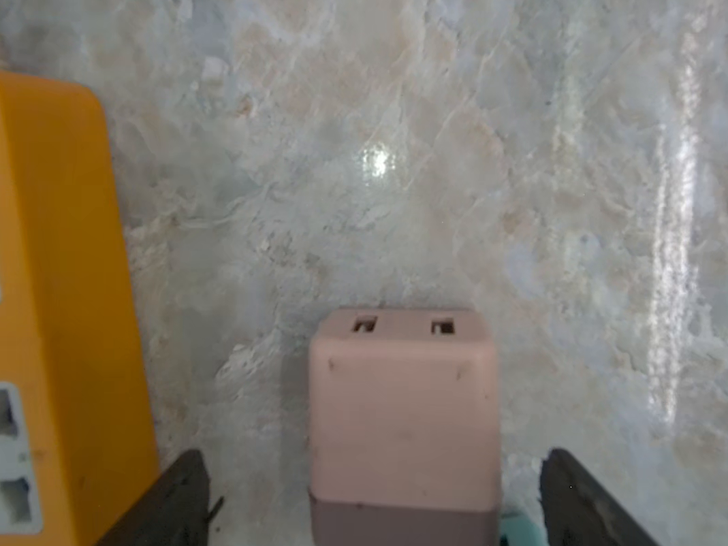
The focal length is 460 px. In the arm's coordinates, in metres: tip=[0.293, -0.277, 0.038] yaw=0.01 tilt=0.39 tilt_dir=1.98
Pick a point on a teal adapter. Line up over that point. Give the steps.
Teal adapter: pixel (517, 542)
Spot straight below the gripper: (379, 462)
Offset right in the image ≈ 0.032 m
Offset up in the image ≈ -0.028 m
Image right, in the arm's axes = (cos(yaw), sin(yaw)) = (cos(0.01), sin(0.01)) = (1.000, 0.010)
Image up, in the arm's axes = (-sin(yaw), cos(yaw)) = (-0.010, 1.000)
Move = offset right × image right + offset up × image up = 0.032 × (1.000, 0.010) + (-0.028) × (-0.010, 1.000) = (0.032, -0.028) m
Goal = tip + move = (0.293, -0.277) + (0.032, -0.028) = (0.325, -0.305) m
Distance to move = √(0.032² + (-0.028)²) = 0.043 m
Lined up before moving (within 0.02 m)? 0.043 ≥ 0.02, so no
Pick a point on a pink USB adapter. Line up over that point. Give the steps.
Pink USB adapter: pixel (404, 429)
Spot straight below the gripper: (379, 462)
Offset right in the image ≈ 0.005 m
Offset up in the image ≈ 0.008 m
Image right, in the arm's axes = (cos(yaw), sin(yaw)) = (cos(0.01), sin(0.01)) = (1.000, 0.010)
Image up, in the arm's axes = (-sin(yaw), cos(yaw)) = (-0.010, 1.000)
Move = offset right × image right + offset up × image up = 0.005 × (1.000, 0.010) + 0.008 × (-0.010, 1.000) = (0.005, 0.008) m
Goal = tip + move = (0.293, -0.277) + (0.005, 0.008) = (0.298, -0.269) m
Distance to move = √(0.005² + 0.008²) = 0.009 m
Lined up before moving (within 0.02 m)? 0.009 < 0.02, so yes
